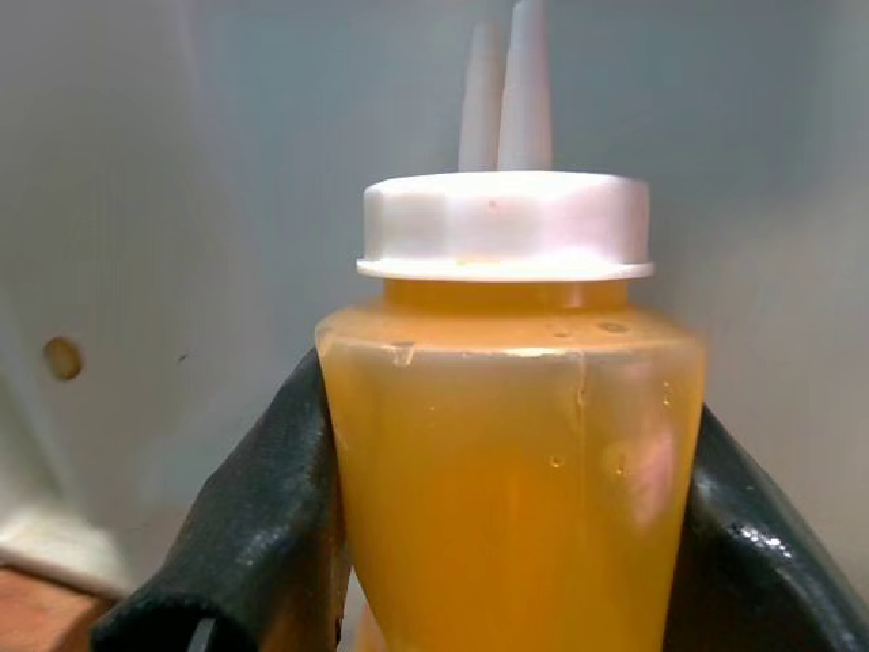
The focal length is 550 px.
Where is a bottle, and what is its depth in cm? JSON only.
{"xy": [509, 447], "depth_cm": 5.7}
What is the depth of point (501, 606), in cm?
6.1
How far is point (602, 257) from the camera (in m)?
0.068
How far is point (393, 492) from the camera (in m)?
0.062
